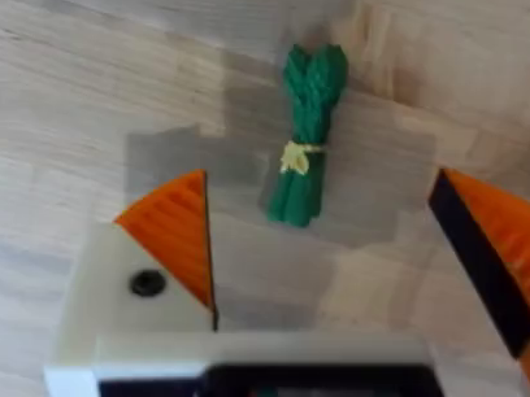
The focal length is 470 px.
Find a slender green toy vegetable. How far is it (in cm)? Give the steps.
Location: (315, 72)
Opposite edges: (297, 226), (318, 51)
Span in the image = √((318 − 297)² + (226 − 51)²) = 176 px
Real span ≈ 9.5 cm
Distance from the camera = focal length × real span / span in the image = 470 × 9.5 / 176 = 25.4 cm
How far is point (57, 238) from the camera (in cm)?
28.1
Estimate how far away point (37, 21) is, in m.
0.251
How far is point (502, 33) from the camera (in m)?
0.269
